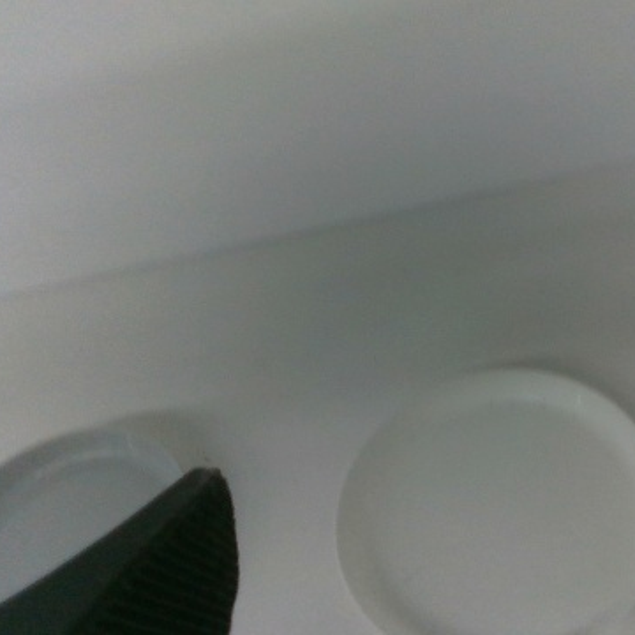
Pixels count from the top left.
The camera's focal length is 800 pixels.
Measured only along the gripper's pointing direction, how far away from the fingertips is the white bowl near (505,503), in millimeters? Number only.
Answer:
292
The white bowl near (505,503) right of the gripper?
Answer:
Yep
